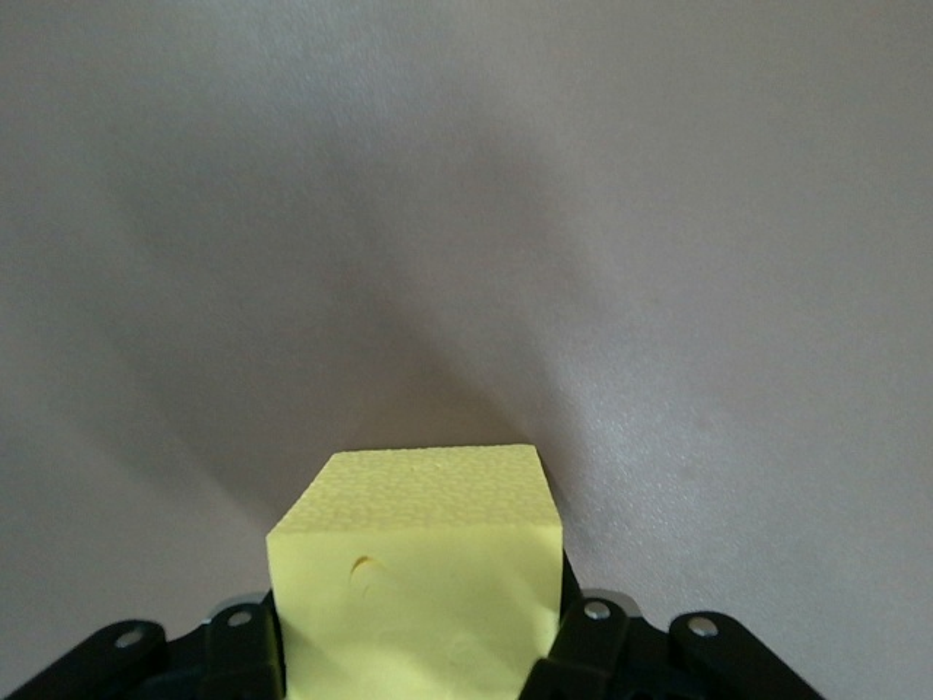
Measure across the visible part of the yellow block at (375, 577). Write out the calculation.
Actual span: about 5.8 cm
Opposite edges: (271, 581), (560, 570)
Apparent span = sqrt((560 - 271)^2 + (581 - 570)^2) = 289 px
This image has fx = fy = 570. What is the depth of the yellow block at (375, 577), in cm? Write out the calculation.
Distance from the camera = focal length * actual span / apparent span = 570 * 5.8 / 289 = 11.4 cm
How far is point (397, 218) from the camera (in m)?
0.162
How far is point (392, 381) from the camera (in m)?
0.167
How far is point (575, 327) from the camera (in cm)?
16.4
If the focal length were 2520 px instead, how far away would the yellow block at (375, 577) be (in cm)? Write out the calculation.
Distance from the camera = focal length * actual span / apparent span = 2520 * 5.8 / 289 = 50.6 cm
